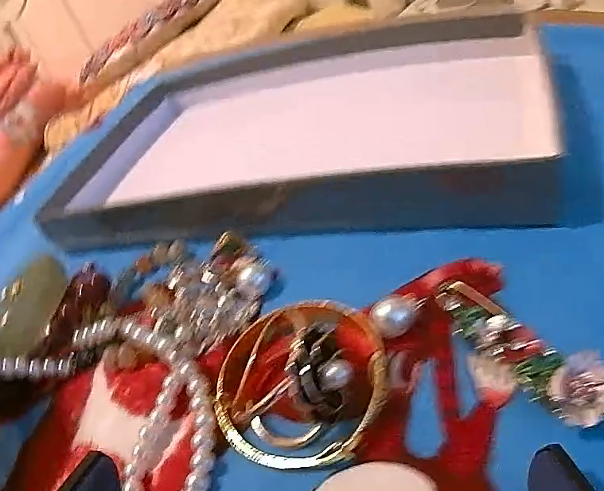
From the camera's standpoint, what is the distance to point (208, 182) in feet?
0.936

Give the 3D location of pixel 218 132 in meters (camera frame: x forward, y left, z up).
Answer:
(0.335, 0.058, 0.080)

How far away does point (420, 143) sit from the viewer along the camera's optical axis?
0.239m

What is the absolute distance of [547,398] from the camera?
119mm

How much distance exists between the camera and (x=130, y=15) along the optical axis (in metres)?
1.329

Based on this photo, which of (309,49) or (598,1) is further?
(598,1)

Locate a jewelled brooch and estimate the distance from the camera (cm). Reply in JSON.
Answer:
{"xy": [523, 358], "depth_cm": 13.0}

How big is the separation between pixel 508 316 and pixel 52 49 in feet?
6.257

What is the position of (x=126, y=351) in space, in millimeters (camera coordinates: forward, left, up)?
(190, 73, -42)

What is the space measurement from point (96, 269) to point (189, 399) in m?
0.108

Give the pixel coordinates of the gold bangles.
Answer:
[300,386]

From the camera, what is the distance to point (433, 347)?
15.3 cm

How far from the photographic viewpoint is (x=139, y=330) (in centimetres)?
19.2

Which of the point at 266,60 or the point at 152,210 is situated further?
the point at 266,60

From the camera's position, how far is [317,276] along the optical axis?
0.197 meters

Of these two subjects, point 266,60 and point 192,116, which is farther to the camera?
point 192,116

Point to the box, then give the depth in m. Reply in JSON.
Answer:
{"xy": [324, 143], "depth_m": 0.271}

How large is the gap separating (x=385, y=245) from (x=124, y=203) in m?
0.134

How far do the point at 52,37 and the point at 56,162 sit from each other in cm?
145.7

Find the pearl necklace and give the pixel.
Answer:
[173, 430]

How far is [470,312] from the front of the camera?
0.154m
